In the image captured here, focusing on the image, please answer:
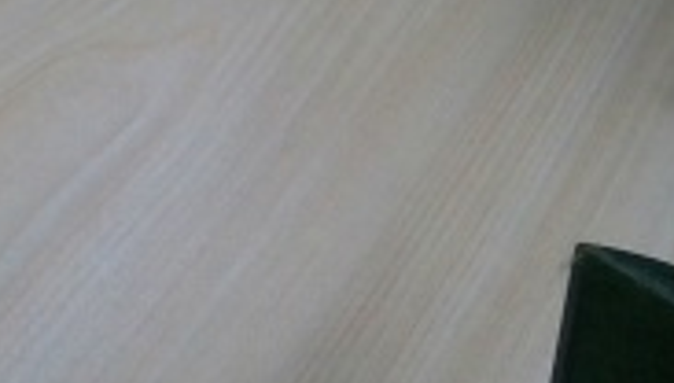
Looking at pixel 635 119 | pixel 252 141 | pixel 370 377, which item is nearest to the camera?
pixel 370 377

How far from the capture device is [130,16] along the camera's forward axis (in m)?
0.215

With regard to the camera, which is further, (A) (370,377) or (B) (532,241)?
(B) (532,241)

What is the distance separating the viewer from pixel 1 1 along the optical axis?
0.681ft

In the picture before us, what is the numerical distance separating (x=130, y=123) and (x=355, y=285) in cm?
6.8

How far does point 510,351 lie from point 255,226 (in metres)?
0.062

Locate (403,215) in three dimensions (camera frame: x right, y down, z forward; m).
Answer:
(0.015, 0.006, 0.197)

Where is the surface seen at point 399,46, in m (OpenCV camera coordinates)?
(0.016, -0.040, 0.230)

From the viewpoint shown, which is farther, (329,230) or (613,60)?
(613,60)

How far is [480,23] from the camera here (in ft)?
0.797

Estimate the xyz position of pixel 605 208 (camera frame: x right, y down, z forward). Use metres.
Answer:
(0.064, 0.004, 0.213)

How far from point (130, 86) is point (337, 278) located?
0.238 ft

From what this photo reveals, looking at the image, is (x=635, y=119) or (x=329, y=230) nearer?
(x=329, y=230)

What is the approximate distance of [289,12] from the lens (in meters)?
0.229

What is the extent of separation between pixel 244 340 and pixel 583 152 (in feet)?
0.347

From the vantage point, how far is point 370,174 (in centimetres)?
20.2

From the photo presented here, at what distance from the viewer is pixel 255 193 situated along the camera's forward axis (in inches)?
7.51

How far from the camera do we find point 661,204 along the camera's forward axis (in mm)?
217

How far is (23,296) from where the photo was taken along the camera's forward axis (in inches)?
6.34

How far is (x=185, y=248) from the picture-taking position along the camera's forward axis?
0.582 ft

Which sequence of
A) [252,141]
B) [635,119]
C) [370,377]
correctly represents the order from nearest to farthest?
[370,377] → [252,141] → [635,119]

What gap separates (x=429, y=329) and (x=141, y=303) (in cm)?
6.3

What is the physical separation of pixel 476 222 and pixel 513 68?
55 mm
